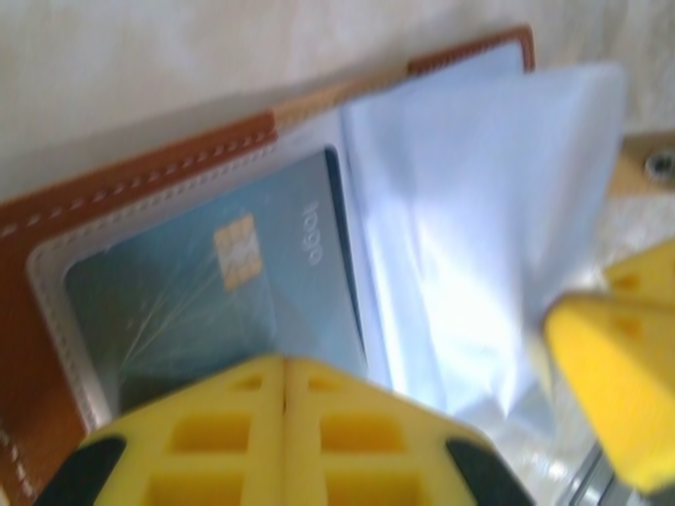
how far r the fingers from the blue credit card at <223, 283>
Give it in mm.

24 millimeters

